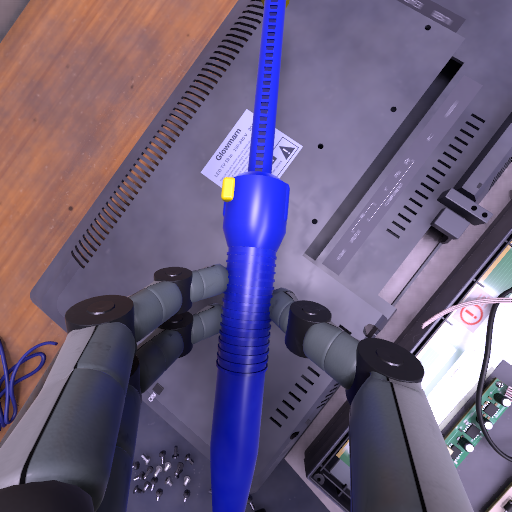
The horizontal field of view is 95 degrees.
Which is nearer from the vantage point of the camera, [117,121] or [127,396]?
[127,396]

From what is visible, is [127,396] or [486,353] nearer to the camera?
[127,396]

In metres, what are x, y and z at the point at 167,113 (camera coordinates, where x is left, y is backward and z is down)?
(0.081, -0.214, -0.131)

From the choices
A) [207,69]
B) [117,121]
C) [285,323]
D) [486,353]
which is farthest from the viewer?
[117,121]

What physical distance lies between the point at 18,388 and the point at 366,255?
407mm

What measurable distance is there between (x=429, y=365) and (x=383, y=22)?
10.98 inches

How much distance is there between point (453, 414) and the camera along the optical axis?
0.185 metres

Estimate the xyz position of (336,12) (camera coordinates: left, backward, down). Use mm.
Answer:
(-66, -192, -201)

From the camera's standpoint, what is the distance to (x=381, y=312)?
0.625ft

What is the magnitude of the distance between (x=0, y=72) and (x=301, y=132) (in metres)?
0.393

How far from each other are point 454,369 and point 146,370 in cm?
22.9

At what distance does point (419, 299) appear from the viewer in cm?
20.8

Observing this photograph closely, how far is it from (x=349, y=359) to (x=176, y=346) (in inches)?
2.70

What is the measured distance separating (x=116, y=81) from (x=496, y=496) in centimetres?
53.3

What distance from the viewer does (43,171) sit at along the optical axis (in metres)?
0.280

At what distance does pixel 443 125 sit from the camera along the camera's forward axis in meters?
0.191

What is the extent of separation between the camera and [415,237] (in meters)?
0.190

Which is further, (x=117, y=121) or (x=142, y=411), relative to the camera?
(x=117, y=121)

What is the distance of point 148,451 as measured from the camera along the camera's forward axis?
229mm

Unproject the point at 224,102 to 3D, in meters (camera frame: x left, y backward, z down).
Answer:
(0.027, -0.199, -0.131)

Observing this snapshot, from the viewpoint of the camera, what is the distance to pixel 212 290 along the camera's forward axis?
4.32 inches

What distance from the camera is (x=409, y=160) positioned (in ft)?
0.633

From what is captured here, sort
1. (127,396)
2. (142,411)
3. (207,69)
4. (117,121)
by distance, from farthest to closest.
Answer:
1. (117,121)
2. (142,411)
3. (207,69)
4. (127,396)
